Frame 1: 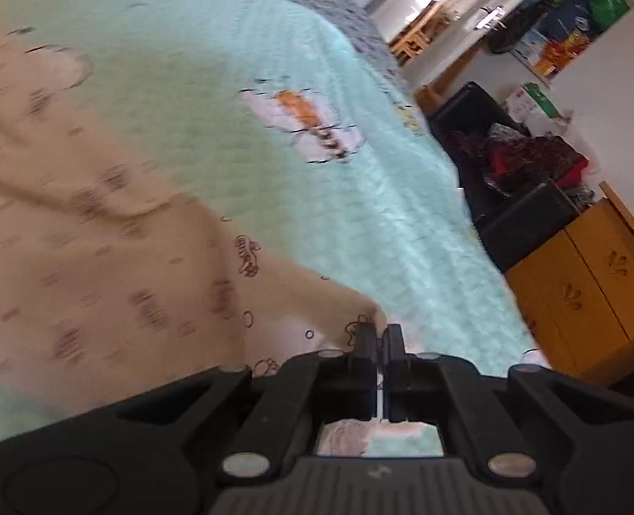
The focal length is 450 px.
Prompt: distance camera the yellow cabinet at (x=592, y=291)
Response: About 0.98 m.

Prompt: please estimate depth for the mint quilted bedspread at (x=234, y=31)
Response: About 0.47 m.

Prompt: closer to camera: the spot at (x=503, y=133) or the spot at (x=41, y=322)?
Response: The spot at (x=41, y=322).

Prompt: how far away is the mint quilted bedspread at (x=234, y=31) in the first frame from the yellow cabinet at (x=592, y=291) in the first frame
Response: About 1.00 m.

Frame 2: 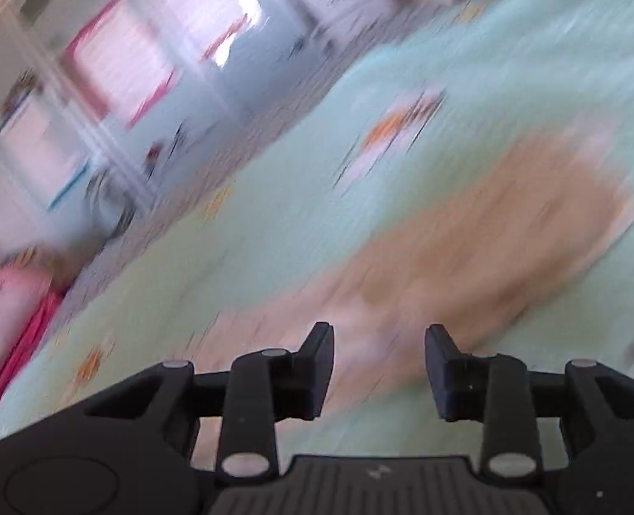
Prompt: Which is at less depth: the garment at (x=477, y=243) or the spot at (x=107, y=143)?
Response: The garment at (x=477, y=243).

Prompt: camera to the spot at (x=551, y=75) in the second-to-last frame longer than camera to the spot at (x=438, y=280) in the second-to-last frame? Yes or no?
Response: Yes.

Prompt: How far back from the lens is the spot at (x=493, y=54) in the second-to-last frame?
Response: About 2.31 m.

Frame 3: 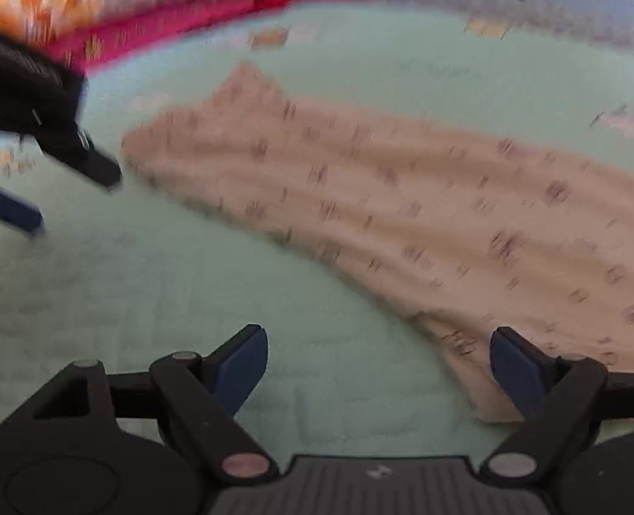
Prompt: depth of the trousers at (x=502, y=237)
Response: About 0.21 m.

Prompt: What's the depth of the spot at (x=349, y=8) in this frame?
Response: About 0.83 m.

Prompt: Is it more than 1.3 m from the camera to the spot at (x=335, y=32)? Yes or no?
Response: No.

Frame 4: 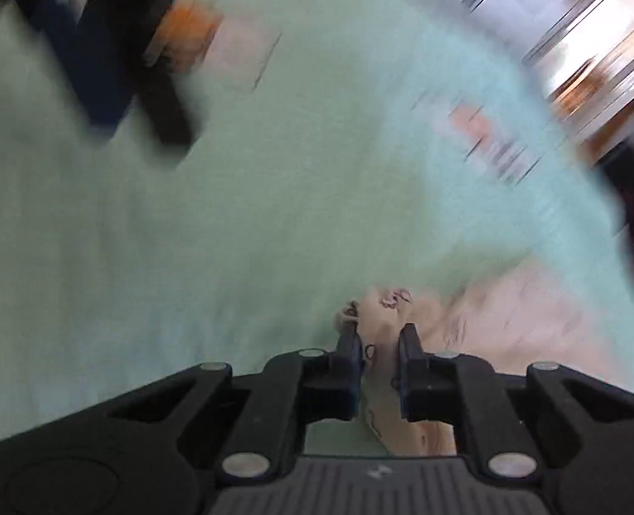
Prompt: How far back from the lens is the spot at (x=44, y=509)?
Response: About 0.04 m.

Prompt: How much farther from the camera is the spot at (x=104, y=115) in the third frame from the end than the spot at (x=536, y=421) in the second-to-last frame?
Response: 2.14 m.

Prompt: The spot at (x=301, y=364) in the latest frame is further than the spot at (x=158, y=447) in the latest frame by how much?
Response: About 0.03 m.

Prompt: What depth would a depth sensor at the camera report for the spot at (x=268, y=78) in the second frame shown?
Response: About 2.22 m.

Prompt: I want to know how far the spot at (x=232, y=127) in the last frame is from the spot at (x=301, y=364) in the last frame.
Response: About 0.15 m.

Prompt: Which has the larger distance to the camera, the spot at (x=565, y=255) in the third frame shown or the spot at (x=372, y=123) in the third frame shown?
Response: The spot at (x=372, y=123) in the third frame shown.

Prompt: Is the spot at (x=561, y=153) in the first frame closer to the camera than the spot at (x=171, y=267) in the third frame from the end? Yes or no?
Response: No.

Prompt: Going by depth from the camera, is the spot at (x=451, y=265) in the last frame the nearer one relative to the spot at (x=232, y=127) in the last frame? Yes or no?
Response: No.

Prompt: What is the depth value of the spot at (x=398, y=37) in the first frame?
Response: About 3.63 m.

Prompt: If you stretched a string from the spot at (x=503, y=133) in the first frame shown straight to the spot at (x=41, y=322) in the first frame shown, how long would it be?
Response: About 1.67 m.

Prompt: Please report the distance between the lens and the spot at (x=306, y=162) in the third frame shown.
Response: About 0.30 m.

